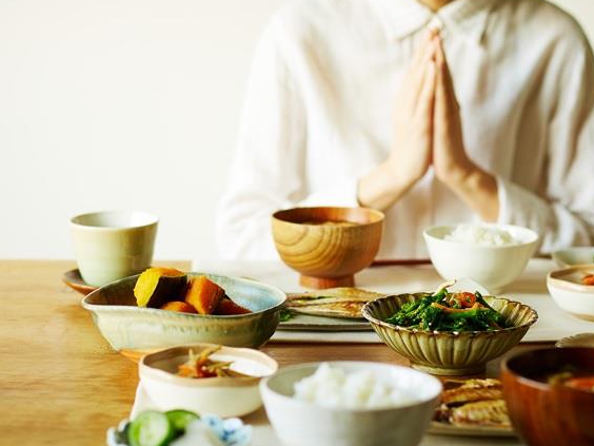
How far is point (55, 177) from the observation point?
3.87 m

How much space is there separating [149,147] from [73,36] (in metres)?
0.48

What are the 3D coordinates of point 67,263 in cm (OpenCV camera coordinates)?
(-44, 8, 202)

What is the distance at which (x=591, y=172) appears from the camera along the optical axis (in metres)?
2.43

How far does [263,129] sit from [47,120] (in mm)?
1605

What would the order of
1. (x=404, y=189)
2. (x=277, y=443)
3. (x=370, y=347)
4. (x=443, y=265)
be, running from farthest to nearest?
1. (x=404, y=189)
2. (x=443, y=265)
3. (x=370, y=347)
4. (x=277, y=443)

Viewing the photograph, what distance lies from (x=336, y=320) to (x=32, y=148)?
2.55 meters

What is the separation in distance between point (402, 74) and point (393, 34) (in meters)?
0.10

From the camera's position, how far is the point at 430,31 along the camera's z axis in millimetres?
2293

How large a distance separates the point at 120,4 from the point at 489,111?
1.74m

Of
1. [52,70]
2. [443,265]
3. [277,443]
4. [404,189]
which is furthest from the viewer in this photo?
[52,70]

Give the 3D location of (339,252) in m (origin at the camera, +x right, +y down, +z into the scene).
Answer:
(0.07, 0.05, 1.73)

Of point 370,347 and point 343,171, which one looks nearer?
point 370,347

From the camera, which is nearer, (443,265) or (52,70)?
(443,265)

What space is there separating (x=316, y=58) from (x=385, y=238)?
46 cm

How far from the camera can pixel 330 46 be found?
8.09 feet

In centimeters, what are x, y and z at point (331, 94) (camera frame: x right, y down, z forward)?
(8, -30, 247)

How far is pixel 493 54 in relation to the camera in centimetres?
245

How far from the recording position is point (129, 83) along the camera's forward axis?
379 cm

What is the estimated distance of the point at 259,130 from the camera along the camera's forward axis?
247cm

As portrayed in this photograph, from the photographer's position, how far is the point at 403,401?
1017 mm

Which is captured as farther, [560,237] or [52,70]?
[52,70]

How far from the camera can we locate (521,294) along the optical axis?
176cm
